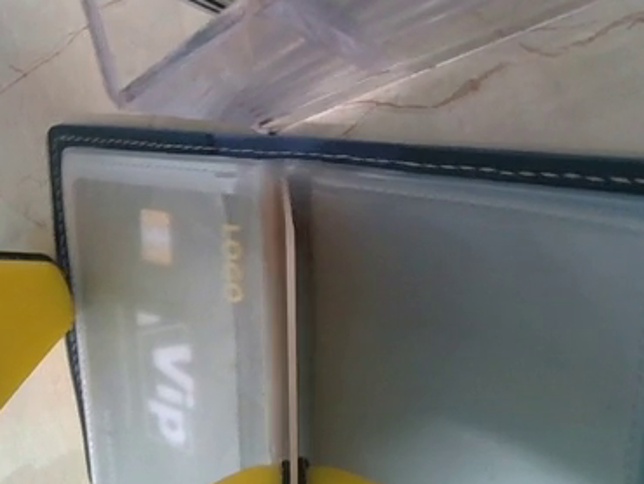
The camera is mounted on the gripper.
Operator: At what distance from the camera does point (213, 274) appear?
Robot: 5.2 in
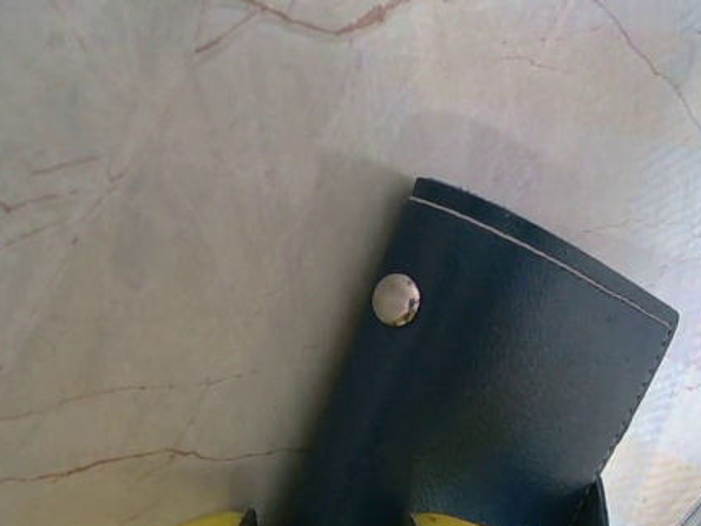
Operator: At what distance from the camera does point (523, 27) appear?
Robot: 3.9 in
